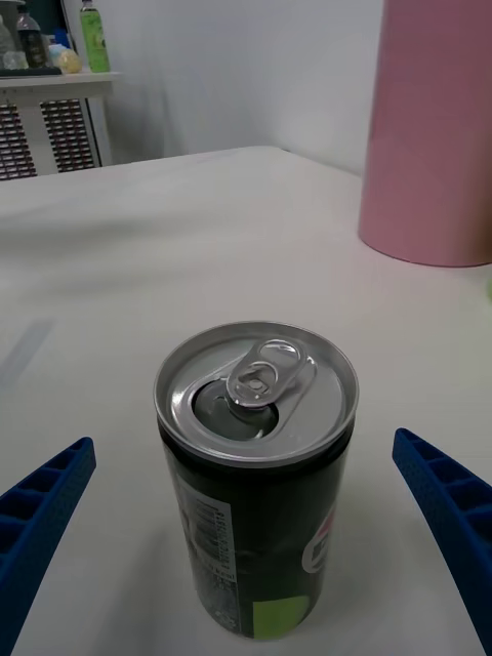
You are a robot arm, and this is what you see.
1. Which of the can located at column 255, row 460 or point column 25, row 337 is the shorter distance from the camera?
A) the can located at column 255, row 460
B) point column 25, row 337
A) the can located at column 255, row 460
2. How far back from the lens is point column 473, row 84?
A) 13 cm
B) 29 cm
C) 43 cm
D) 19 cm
B) 29 cm
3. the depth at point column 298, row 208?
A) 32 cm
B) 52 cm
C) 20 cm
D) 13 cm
B) 52 cm
